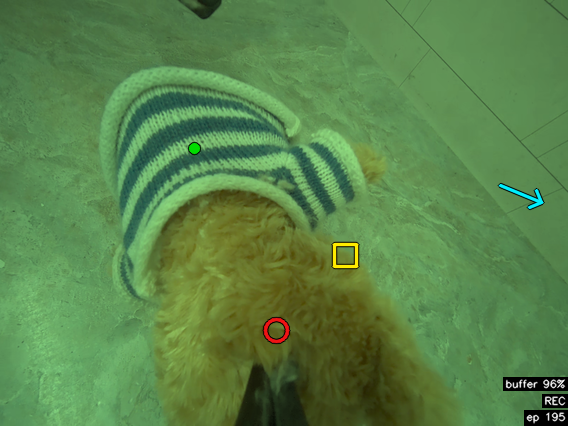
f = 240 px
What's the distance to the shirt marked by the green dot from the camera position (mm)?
Approx. 105 mm.
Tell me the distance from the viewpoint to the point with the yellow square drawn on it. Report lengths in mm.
Approx. 104 mm.
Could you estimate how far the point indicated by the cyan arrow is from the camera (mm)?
Approx. 470 mm.
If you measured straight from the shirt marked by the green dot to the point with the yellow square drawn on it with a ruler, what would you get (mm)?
Approx. 79 mm.
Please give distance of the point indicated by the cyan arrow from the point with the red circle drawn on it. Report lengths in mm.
Approx. 601 mm.
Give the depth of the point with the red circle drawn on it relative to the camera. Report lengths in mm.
Approx. 83 mm.
